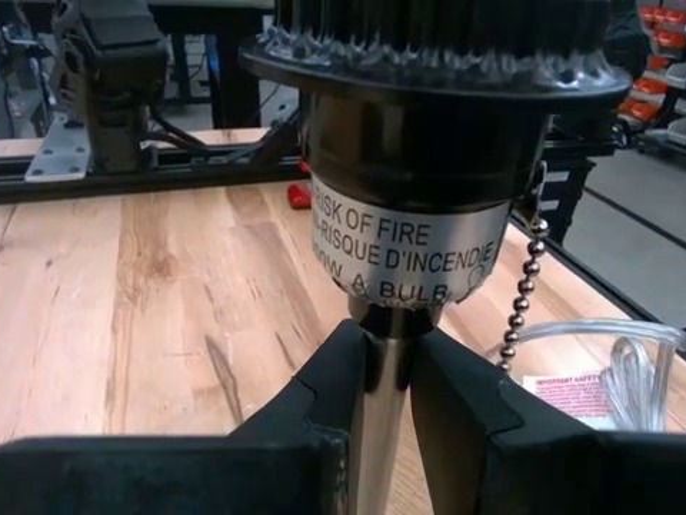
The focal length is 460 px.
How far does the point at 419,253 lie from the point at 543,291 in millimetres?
295

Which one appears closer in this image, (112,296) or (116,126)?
(112,296)

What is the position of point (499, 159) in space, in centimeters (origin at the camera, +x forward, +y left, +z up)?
(6.4, -2.2, 1.4)

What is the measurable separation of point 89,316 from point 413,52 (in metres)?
0.279

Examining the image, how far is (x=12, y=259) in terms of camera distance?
1.036 feet

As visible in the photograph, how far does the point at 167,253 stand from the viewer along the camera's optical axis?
1.104 ft

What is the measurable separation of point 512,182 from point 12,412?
0.256 meters

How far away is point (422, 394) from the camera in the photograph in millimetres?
88

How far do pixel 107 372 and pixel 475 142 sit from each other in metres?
0.246

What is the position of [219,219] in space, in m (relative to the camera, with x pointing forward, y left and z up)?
(0.381, 0.101, 0.031)

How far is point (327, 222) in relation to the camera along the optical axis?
7.8 centimetres

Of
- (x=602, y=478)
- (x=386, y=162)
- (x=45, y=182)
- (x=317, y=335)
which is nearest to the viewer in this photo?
(x=602, y=478)

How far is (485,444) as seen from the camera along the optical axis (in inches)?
2.39

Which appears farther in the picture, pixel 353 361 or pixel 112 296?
pixel 112 296

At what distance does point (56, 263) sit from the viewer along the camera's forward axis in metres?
0.316

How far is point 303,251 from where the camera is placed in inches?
13.98

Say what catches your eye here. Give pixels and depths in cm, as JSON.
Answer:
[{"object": "thin metal post", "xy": [382, 415], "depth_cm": 9.2}, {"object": "black socket", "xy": [406, 170], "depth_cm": 6.5}]

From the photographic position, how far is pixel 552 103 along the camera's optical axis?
0.059 meters
